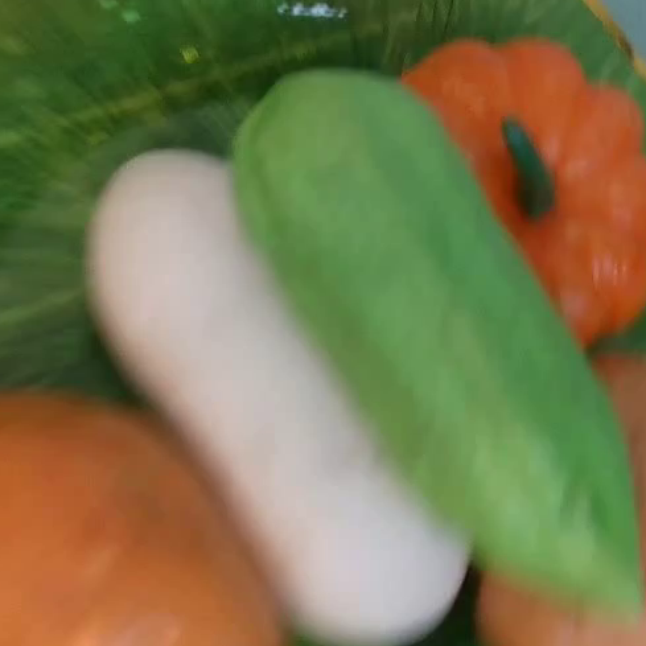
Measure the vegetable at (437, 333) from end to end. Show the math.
Physical span ~ 12.3 cm
Edge pixels: (283, 79), (603, 605)
Apparent span = sqrt((603 - 283)**2 + (605 - 79)**2) = 616 px
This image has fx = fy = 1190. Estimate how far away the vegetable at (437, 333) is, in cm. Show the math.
Depth = focal length * physical span / apparent span = 1190 * 12.3 / 616 = 23.8 cm
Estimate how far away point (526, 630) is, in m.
0.27
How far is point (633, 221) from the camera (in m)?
0.29
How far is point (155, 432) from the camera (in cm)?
24.4
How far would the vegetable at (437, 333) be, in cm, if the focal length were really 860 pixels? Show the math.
Depth = focal length * physical span / apparent span = 860 * 12.3 / 616 = 17.2 cm
